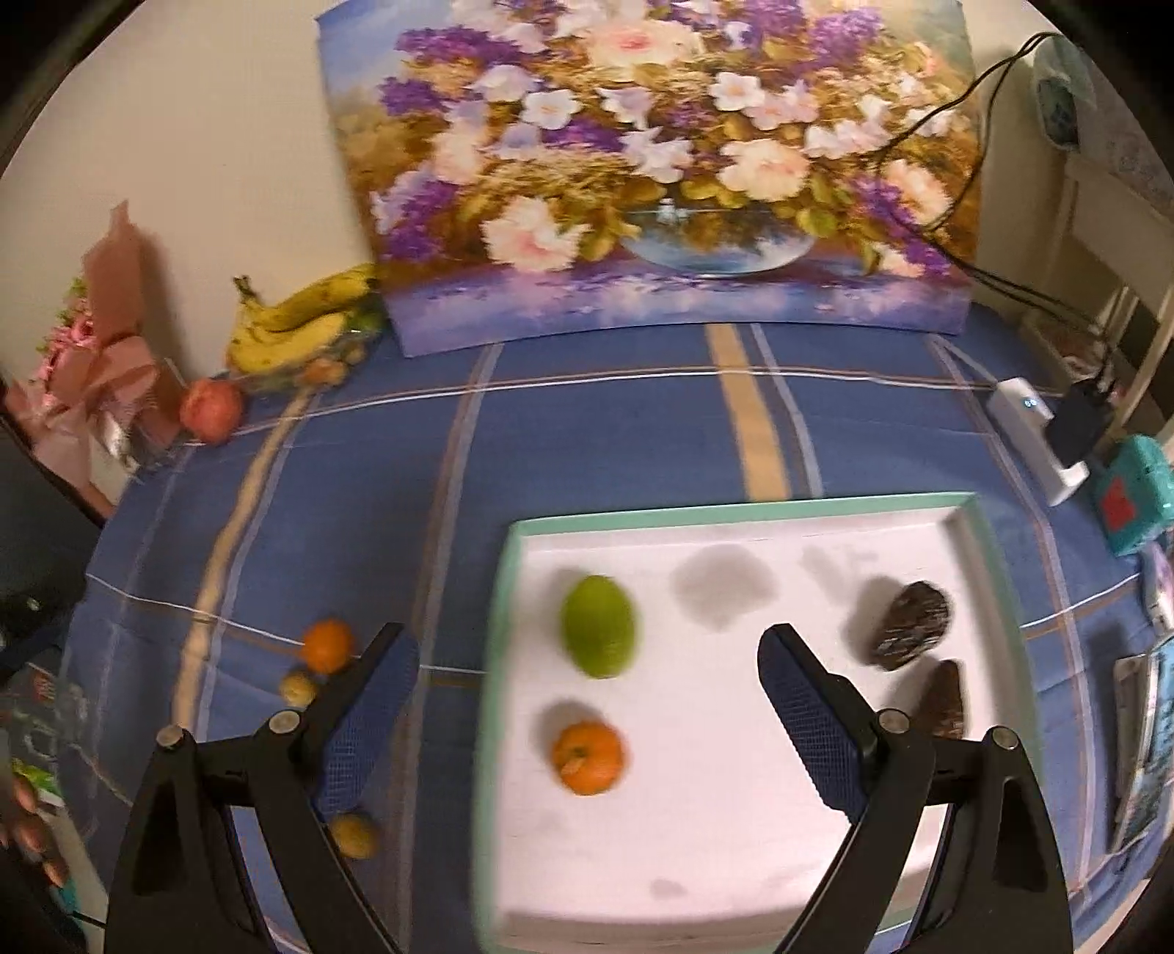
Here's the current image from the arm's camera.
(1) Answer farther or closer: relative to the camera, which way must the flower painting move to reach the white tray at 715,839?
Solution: Closer
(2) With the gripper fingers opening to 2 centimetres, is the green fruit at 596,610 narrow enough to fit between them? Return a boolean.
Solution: False
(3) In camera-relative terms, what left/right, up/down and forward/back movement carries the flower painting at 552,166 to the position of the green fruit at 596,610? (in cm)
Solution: 3.2 centimetres right, then 31.7 centimetres down, then 8.0 centimetres back
